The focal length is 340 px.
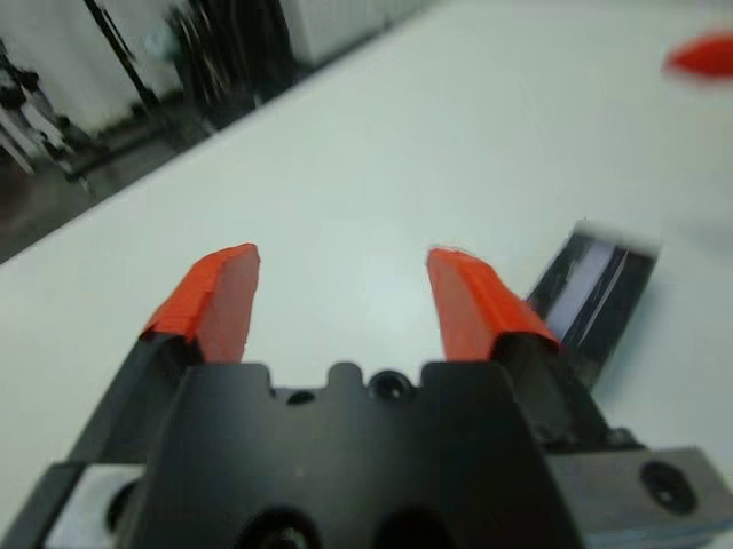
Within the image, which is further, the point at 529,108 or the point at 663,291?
the point at 529,108

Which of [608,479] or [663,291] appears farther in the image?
[663,291]

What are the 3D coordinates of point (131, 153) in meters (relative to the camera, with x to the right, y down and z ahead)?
(-1.256, -0.790, 2.021)

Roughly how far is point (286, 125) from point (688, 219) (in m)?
0.487

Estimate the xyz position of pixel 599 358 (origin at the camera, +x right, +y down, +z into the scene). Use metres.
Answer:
(0.146, 0.041, 0.197)

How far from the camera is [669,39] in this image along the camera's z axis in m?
0.445

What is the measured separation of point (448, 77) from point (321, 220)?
0.332m

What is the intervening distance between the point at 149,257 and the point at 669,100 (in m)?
0.598

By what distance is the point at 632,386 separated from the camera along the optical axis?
204 millimetres

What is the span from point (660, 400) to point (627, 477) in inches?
8.20

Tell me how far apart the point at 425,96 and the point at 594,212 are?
11.77 inches

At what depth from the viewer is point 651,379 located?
203mm

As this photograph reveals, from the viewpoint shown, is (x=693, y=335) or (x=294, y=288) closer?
(x=693, y=335)

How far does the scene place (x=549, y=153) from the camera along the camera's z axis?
1.153ft

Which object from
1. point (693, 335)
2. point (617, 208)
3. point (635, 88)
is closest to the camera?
point (693, 335)

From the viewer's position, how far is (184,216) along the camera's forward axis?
425mm

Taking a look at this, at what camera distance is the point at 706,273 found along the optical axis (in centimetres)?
23.6

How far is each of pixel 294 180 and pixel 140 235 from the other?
199mm

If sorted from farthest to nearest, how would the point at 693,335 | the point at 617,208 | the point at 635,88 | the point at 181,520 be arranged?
1. the point at 635,88
2. the point at 617,208
3. the point at 693,335
4. the point at 181,520

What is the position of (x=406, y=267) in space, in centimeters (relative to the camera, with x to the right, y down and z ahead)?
(5.4, -1.8, 30.1)

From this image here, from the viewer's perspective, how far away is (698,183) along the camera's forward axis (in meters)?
0.286

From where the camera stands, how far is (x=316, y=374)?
253mm

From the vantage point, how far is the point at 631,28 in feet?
1.600
